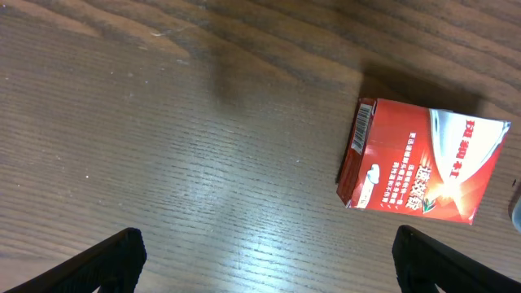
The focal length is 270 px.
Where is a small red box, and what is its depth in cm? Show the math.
Location: (424, 150)
Endpoints: (413, 215), (432, 109)
Apparent span = √((432 - 413)² + (215 - 109)²) = 108 px
Real span ≈ 6.7 cm
Depth = focal length · real span / apparent span = 270 · 6.7 / 108 = 16.8 cm
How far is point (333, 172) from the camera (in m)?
0.198
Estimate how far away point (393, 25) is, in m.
0.172
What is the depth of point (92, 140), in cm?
19.1
